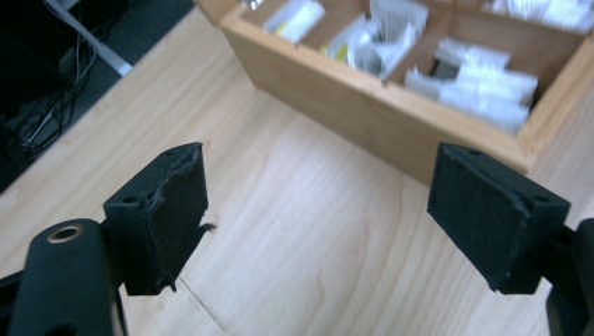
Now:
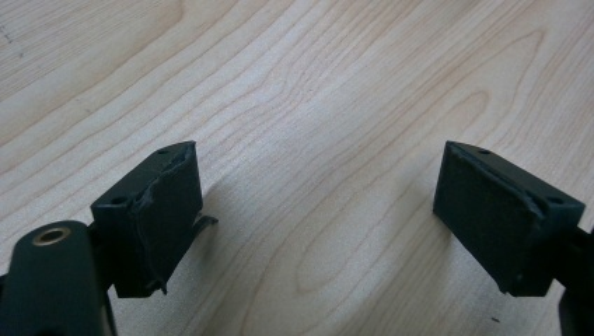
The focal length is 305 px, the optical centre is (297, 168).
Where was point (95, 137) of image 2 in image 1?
out of view
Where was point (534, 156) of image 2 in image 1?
out of view
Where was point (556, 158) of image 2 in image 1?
out of view
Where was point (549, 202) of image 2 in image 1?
on the gripper
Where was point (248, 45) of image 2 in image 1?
[377, 323]
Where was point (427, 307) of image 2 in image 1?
out of view
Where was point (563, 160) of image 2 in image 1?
out of view
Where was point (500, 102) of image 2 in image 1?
out of view
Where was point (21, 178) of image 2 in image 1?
out of view
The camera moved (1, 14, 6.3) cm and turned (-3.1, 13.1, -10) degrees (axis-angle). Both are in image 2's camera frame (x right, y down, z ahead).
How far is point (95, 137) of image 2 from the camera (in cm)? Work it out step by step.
Same point in image 1: out of view, so can't triangulate
Depth ≈ 11.1 cm
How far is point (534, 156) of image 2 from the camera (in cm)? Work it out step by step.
Same point in image 1: out of view, so can't triangulate
Depth ≈ 10.9 cm
